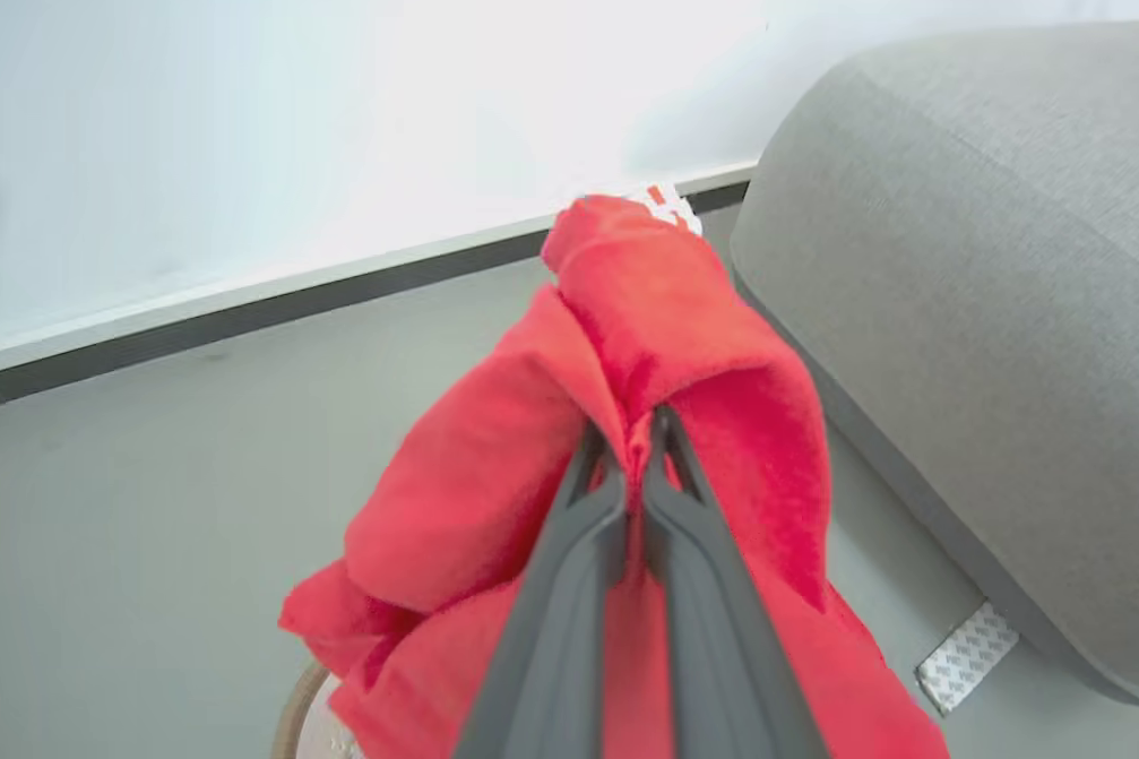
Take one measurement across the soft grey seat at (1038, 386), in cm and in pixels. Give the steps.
True size ≈ 51.5 cm
Edges: (1038, 31), (1038, 645)
Apparent size = 645 - 31 = 614 px
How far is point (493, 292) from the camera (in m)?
0.68
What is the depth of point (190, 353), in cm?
56.6
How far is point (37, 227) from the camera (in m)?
0.43
